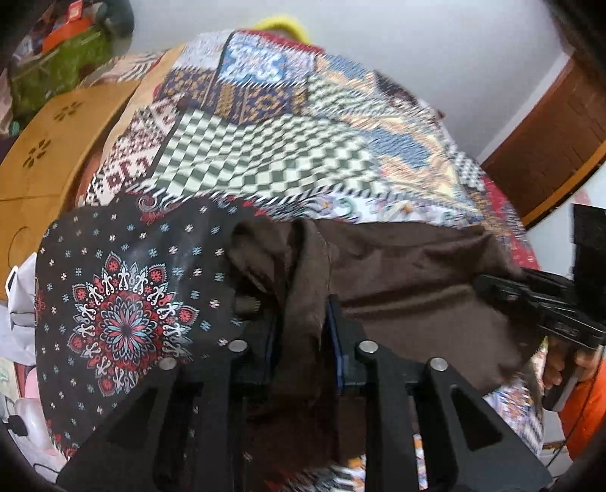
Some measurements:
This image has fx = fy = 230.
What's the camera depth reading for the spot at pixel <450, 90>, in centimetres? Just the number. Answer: 119.3
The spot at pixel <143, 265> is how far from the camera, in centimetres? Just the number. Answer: 13.6
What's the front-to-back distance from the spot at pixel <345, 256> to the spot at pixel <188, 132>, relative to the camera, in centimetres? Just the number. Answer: 11.9
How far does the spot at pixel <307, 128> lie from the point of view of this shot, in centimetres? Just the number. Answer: 29.2
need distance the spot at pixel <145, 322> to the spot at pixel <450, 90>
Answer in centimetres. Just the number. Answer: 200.0
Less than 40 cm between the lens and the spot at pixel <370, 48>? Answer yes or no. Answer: no
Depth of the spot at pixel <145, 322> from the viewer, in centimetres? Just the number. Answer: 12.3
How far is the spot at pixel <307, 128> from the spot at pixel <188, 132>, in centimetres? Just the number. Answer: 16.9
